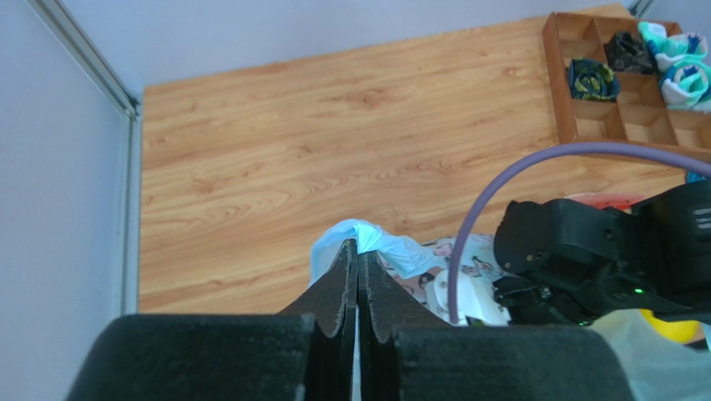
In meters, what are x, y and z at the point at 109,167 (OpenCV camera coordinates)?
(-0.441, -0.064, 0.625)

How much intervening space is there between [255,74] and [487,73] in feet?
1.562

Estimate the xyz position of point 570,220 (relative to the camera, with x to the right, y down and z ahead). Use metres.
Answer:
(0.138, 0.011, 0.237)

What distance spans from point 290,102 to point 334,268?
2.098ft

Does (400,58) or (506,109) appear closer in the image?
(506,109)

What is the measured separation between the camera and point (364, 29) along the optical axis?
29.29 inches

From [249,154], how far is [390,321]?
0.612 m

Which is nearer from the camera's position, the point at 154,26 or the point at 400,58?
the point at 154,26

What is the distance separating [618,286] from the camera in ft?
0.825

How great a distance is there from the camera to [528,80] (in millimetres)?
731

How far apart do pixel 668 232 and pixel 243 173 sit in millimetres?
564

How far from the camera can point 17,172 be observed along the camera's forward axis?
0.431 m

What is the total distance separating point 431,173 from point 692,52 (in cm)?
55.4

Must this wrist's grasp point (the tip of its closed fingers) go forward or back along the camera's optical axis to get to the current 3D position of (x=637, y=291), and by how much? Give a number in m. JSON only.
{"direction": "forward", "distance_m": 0.096}

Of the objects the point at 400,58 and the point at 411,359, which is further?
the point at 400,58

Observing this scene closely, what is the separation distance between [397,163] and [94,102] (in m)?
0.543

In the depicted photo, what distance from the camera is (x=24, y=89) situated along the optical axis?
473 millimetres

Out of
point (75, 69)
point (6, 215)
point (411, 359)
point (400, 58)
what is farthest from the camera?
point (400, 58)

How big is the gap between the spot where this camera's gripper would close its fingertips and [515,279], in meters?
0.241

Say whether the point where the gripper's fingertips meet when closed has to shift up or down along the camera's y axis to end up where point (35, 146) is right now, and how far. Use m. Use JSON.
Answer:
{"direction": "up", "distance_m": 0.094}

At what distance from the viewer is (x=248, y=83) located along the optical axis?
72.2 cm

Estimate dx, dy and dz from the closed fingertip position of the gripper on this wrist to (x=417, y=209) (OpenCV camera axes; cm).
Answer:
(9.3, -1.0, 44.0)

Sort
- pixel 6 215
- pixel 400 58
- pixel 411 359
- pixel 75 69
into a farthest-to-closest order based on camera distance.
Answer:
pixel 400 58, pixel 75 69, pixel 6 215, pixel 411 359

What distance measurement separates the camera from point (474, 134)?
66.5 centimetres

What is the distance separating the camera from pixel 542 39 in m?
0.791

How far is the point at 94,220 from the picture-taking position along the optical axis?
0.550 m

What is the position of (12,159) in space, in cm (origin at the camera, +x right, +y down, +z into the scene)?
(-42.1, -5.4, 43.0)
